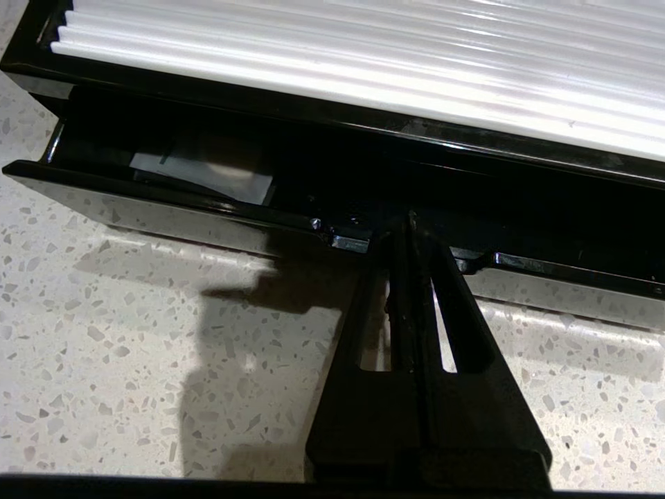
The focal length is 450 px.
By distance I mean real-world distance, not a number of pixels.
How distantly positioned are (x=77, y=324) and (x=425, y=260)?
0.131 metres

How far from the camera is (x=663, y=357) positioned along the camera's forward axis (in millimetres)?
154

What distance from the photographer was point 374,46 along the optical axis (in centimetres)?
11.4

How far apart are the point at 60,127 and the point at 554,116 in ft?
0.433

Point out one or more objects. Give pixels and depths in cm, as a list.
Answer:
- pale packet (201,173): 15.5 cm

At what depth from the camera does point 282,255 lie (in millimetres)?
154

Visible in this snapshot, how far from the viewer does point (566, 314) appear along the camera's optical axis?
15.9 centimetres

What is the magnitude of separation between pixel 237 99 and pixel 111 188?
0.041 m

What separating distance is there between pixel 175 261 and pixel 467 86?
121 mm

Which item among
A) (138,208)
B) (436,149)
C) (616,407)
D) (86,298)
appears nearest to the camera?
(436,149)

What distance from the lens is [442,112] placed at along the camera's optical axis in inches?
4.24

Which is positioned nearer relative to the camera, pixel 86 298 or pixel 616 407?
pixel 616 407

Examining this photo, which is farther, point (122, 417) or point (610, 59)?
point (122, 417)

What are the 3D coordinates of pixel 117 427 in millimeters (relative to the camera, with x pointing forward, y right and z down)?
(158, -73, 61)

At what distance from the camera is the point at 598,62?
0.362 feet

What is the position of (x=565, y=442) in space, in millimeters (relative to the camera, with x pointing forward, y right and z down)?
(148, 81, 67)

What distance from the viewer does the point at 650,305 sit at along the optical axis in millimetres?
114

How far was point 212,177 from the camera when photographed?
155mm
